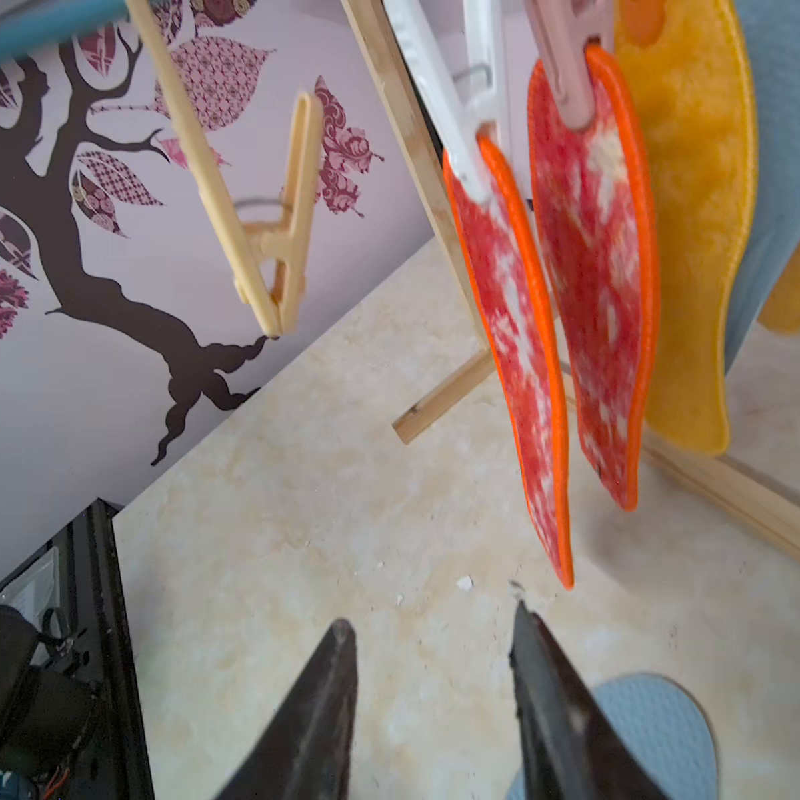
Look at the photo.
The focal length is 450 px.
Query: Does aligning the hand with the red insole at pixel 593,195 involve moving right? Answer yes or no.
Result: Yes.
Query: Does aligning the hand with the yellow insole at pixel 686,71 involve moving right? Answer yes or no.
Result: Yes.
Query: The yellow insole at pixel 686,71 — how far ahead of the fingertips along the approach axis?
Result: I'd say 124 millimeters.
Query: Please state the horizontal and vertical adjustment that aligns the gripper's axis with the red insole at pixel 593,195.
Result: You'd move 57 millimeters to the right and 72 millimeters up.
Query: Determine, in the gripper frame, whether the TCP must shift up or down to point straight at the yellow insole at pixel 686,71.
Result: It's up.
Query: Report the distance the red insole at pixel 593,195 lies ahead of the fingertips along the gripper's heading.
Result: 113 millimeters from the fingertips.
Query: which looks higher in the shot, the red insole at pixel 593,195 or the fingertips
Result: In the shot, the red insole at pixel 593,195 appears higher than the fingertips.
